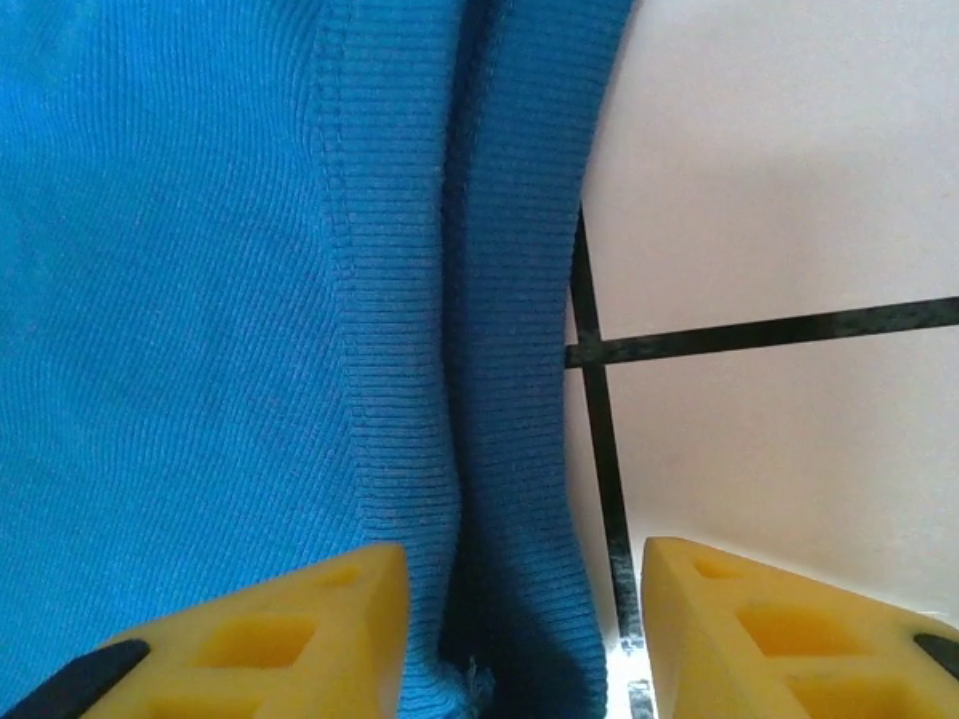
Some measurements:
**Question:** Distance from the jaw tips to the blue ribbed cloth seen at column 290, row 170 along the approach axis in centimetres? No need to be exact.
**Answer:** 5 cm

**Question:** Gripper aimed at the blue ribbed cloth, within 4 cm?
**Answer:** no

